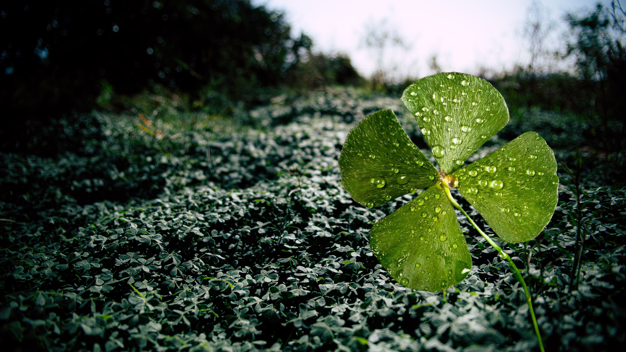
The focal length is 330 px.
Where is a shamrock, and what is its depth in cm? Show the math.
Location: (480, 182)
Edge pixels: (371, 231), (534, 133)
Span in pixels = sqrt((534 - 371)^2 + (231 - 133)^2) = 190 px
Real span: about 2.9 cm
Distance from the camera = focal length * real span / span in pixels = 330 * 2.9 / 190 = 5.0 cm
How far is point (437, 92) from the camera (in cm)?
5.0
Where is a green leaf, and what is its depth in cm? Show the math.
Location: (514, 187)
Edge pixels: (500, 237), (530, 132)
Span in pixels = sqrt((530 - 500)^2 + (237 - 132)^2) = 109 px
Real span: about 1.6 cm
Distance from the camera = focal length * real span / span in pixels = 330 * 1.6 / 109 = 4.8 cm
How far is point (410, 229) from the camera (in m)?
0.050
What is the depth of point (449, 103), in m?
0.050
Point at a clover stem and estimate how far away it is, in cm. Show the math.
Location: (503, 256)
Edge pixels: (444, 182), (544, 351)
Span in pixels = sqrt((544 - 444)^2 + (351 - 182)^2) = 196 px
Real span: about 2.7 cm
Distance from the camera = focal length * real span / span in pixels = 330 * 2.7 / 196 = 4.5 cm
